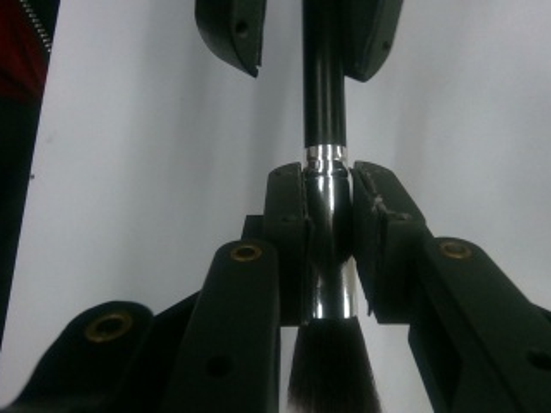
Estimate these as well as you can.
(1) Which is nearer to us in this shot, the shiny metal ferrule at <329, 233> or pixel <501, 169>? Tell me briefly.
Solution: The shiny metal ferrule at <329, 233>, by the look of it.
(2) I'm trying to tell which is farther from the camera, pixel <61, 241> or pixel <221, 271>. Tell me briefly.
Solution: Pixel <61, 241> is further away.
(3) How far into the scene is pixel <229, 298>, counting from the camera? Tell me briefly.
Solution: Depth: 6.2 cm.
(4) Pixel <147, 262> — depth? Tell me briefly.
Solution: That's 18.0 cm.
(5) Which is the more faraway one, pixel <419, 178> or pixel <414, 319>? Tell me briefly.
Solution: Pixel <419, 178> is farther.
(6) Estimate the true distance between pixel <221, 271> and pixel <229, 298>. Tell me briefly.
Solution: 0.8 cm or so.
